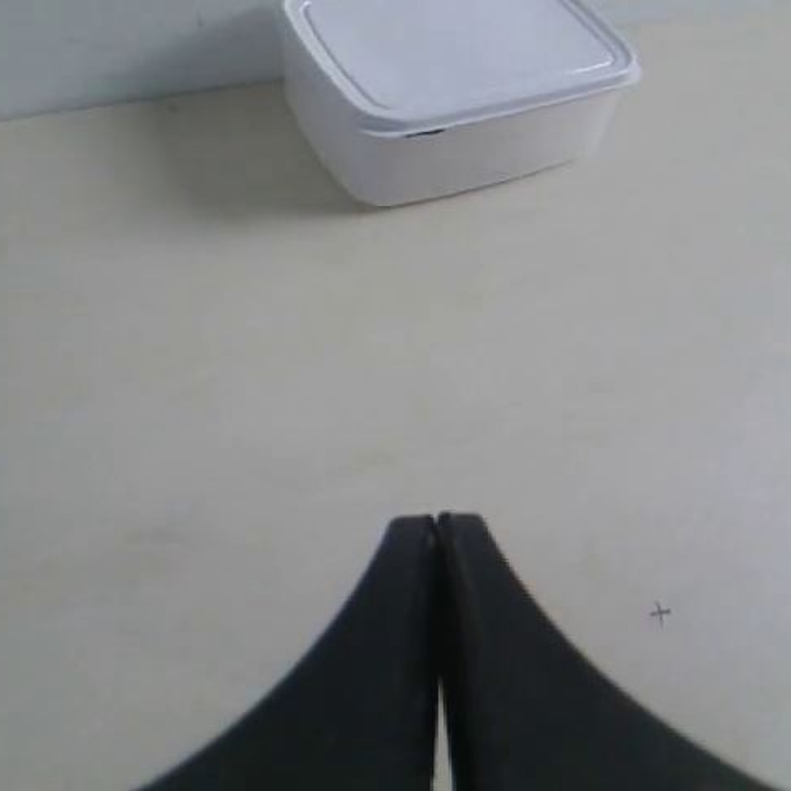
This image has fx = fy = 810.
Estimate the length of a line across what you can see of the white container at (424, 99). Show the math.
Physical span ≈ 18.7 cm
Opposite edges: (290, 102), (615, 102)
Span in the image = 615 - 290 = 325 px
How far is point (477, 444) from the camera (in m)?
0.368
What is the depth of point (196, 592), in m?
0.309
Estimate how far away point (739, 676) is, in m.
0.320
